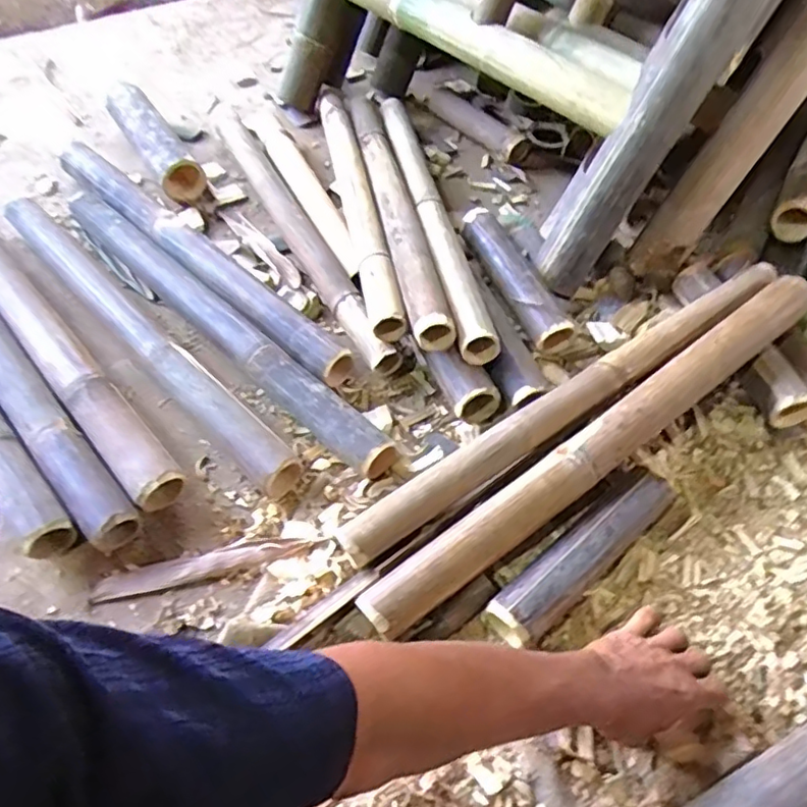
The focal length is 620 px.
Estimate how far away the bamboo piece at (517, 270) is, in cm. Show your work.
Endpoints: (466, 213), (562, 345)
Actual size ≈ 23.4 cm
Size in the image = √((562 − 466)² + (345 − 213)²) = 163 px
Depth = focal length × actual size ÷ size in the image = 620 × 23.4 ÷ 163 = 89.0 cm
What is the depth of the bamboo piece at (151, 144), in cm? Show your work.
Endpoints: (113, 87), (197, 200)
Actual size ≈ 24.1 cm
Size in the image = √((197 − 113)² + (200 − 87)²) = 141 px
Depth = focal length × actual size ÷ size in the image = 620 × 24.1 ÷ 141 = 106.0 cm
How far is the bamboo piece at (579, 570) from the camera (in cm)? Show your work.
Endpoints: (498, 635), (668, 483)
Actual size ≈ 24.4 cm
Size in the image = √((668 − 498)² + (635 − 483)²) = 228 px
Depth = focal length × actual size ÷ size in the image = 620 × 24.4 ÷ 228 = 66.4 cm
